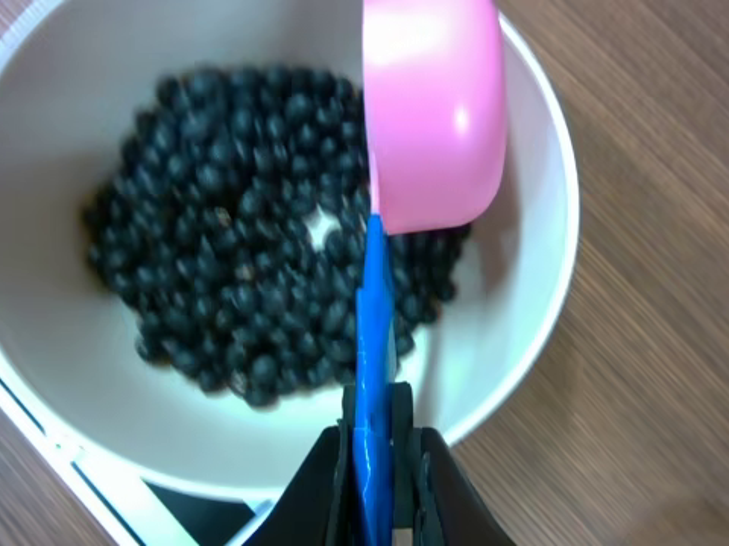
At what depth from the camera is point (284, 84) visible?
7.53 inches

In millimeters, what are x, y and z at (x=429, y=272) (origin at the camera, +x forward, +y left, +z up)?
(185, -24, 0)

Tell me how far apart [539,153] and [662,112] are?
0.15 m

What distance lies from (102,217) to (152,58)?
0.06m

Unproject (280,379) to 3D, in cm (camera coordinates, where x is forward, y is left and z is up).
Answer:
(17.0, 2.9, -3.7)

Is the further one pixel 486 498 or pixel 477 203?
pixel 486 498

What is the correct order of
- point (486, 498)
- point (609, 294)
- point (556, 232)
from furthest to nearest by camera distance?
point (609, 294) → point (486, 498) → point (556, 232)

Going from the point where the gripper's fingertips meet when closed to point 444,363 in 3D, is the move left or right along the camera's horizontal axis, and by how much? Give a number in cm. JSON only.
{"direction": "right", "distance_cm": 2.5}

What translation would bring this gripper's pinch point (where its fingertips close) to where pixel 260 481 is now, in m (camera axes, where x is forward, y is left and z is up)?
(0.041, 0.032, -0.022)

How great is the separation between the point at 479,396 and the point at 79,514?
18.1cm

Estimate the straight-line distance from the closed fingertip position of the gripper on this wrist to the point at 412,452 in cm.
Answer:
1.2

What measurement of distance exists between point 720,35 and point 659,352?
192mm

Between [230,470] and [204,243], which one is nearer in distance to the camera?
[230,470]

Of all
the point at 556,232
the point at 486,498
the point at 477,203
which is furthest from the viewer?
the point at 486,498

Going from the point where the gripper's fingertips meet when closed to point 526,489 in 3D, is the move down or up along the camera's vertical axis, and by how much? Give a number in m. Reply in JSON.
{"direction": "down", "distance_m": 0.064}

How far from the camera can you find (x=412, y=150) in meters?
0.12

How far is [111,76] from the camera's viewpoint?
0.529ft

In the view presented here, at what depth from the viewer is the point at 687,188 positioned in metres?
0.25

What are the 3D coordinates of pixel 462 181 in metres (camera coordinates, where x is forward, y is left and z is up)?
(0.125, -0.025, 0.023)

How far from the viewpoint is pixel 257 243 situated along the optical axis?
0.18 meters

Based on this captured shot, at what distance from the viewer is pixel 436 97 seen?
115 millimetres

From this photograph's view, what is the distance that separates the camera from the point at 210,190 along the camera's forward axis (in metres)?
0.17

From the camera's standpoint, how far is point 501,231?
0.18 m

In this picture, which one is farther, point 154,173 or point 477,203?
point 154,173

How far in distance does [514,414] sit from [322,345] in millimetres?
107

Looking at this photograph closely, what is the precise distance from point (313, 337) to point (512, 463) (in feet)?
0.39

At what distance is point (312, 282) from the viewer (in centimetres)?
17.6
